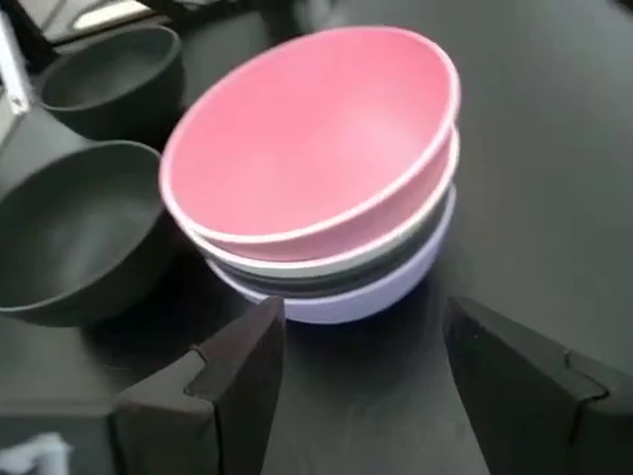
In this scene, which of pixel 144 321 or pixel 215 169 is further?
pixel 144 321

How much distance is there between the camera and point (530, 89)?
0.377 m

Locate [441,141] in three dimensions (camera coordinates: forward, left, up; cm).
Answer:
(17.0, -4.9, 3.8)

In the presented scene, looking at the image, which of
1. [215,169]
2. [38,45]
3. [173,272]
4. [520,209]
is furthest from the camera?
[38,45]

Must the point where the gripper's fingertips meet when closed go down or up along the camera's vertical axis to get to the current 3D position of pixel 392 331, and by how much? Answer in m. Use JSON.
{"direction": "down", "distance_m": 0.038}

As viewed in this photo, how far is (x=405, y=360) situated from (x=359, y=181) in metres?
0.111

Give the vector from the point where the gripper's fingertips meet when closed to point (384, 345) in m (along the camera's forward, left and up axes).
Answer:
(0.149, -0.029, -0.045)

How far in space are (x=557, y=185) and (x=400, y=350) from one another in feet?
0.552

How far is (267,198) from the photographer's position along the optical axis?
268 mm

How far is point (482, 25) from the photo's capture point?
0.457 metres

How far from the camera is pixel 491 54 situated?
1.382ft

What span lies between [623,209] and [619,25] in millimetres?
240

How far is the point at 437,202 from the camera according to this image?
0.619 ft

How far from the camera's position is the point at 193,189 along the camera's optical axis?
226 mm

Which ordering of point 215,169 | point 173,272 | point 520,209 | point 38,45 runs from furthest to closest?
point 38,45
point 173,272
point 520,209
point 215,169

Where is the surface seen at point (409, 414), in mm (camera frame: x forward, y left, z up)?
(229, -50, -95)

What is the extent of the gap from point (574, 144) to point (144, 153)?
0.327 meters

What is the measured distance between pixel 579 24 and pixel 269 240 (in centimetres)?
43.4

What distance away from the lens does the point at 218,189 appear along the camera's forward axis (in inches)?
9.67

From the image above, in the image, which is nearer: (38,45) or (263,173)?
(263,173)

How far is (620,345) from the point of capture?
226 mm

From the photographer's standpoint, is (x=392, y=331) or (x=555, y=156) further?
(x=555, y=156)

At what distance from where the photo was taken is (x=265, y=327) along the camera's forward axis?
8.4 cm

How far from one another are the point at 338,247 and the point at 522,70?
0.329m

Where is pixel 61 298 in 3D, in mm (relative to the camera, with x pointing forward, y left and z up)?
(238, 142, -34)

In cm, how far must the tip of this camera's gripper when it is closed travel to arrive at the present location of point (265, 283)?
9.3

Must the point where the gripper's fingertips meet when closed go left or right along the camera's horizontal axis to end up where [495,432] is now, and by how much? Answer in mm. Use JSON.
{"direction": "right", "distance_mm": 21}
